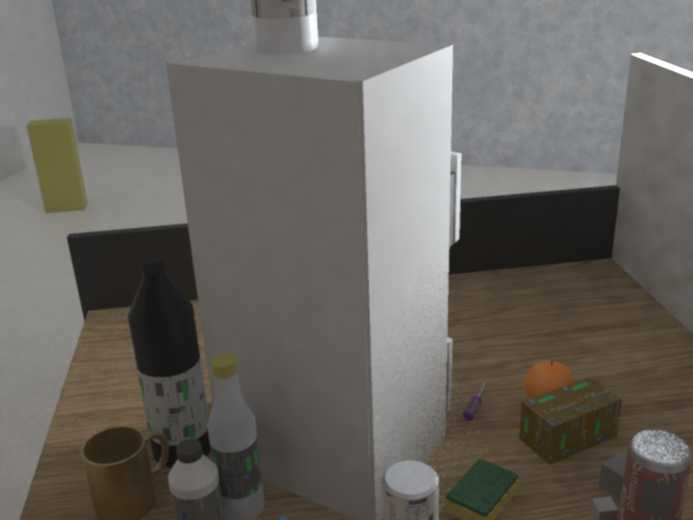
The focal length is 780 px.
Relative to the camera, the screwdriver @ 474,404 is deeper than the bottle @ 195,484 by 26.1 cm.
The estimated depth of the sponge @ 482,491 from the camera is 100.8 cm.
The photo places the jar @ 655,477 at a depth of 86.9 cm.
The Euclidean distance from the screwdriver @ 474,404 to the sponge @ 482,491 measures 20.6 cm.
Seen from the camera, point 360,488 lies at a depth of 98.3 cm.
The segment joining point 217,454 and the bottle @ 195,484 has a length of 5.0 cm.
